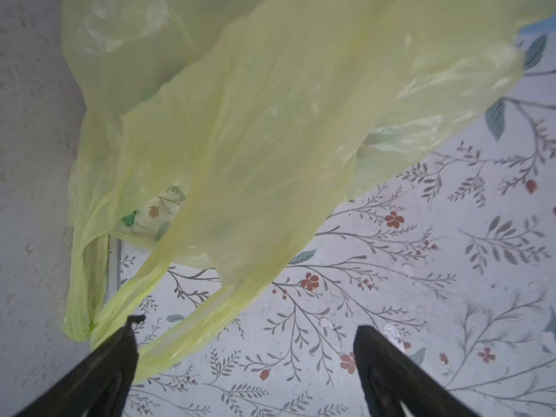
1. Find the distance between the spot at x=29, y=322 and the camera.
Looking through the camera, the spot at x=29, y=322 is about 20.7 cm away.
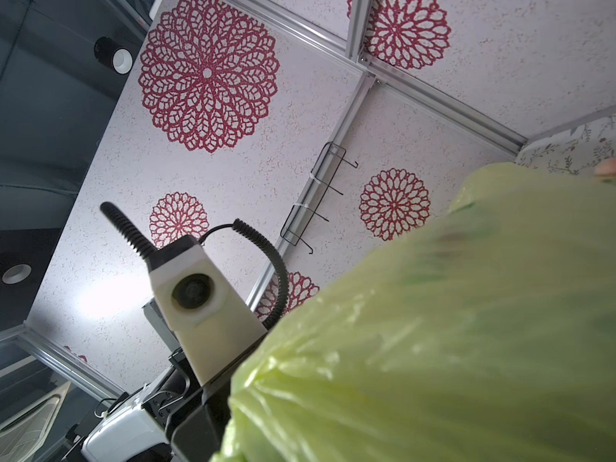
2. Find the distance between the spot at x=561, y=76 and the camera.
Looking through the camera, the spot at x=561, y=76 is about 41.9 cm away.
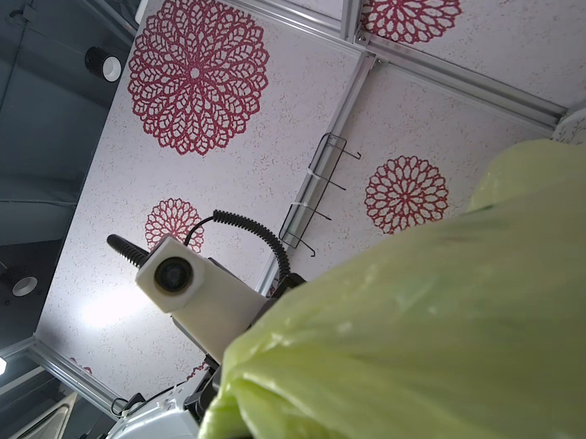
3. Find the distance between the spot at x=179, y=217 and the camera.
Looking through the camera, the spot at x=179, y=217 is about 70.5 cm away.
